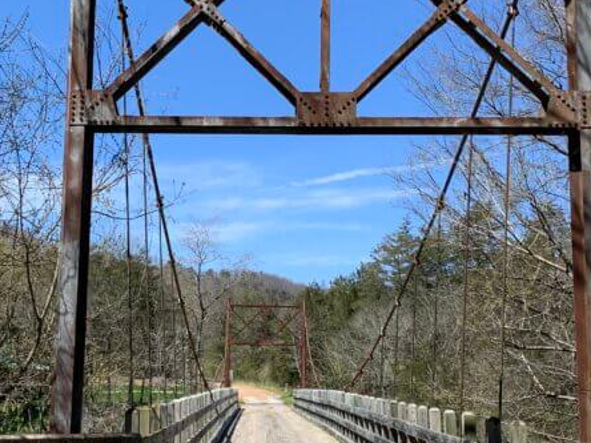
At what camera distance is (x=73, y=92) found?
5.95m

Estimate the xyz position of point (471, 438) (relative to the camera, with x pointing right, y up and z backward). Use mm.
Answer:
(1339, -1676, -7278)

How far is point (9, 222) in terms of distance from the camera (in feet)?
23.7

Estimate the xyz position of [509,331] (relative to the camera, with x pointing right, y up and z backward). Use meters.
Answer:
(3.13, -1.64, -14.08)

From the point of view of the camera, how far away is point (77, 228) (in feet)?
18.8

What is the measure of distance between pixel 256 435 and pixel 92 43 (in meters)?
15.7

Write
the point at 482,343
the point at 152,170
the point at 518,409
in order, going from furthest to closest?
1. the point at 482,343
2. the point at 518,409
3. the point at 152,170

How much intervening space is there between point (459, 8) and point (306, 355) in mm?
47991

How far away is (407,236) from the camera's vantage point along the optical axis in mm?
45489

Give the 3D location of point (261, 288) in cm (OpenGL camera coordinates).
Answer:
(-288, -541, -7427)

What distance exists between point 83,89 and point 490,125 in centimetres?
269

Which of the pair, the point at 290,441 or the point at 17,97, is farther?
the point at 290,441

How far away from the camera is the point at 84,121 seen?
5914mm

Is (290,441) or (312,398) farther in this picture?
(312,398)

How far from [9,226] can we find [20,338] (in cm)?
107

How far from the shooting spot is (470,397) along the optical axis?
18.4 metres

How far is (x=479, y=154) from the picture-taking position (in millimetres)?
14077

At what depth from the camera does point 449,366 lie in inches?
963

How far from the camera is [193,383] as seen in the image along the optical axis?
27.6 metres

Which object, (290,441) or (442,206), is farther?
(290,441)

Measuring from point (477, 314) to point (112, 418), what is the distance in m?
8.91

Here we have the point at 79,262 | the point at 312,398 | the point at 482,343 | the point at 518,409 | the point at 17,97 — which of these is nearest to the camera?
the point at 79,262

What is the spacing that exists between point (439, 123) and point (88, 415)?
6.69m
